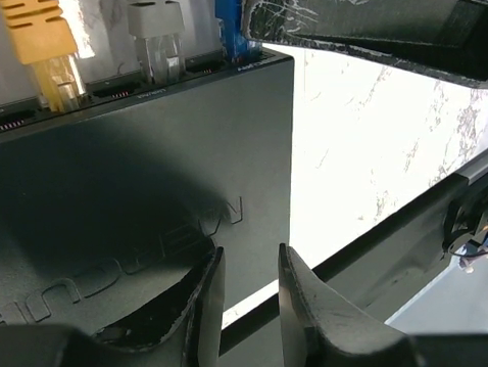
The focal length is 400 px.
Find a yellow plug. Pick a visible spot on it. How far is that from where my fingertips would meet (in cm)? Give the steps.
Where the fingertips would meet: pixel (248, 257), depth ~ 14.9 cm
Yellow plug: pixel (41, 36), depth ~ 9.2 cm
Forward = object depth - fingertip depth = 9.2 - 14.9 = -5.7 cm
Right of the fingertips ~ -4.7 cm
Down from the fingertips ~ -5.8 cm
Total distance = sqrt(forward**2 + right**2 + down**2) = sqrt((-5.7)**2 + (-4.7)**2 + (-5.8)**2) = 9.4 cm
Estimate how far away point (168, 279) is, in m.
0.142
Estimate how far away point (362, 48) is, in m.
0.120
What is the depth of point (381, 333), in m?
0.076
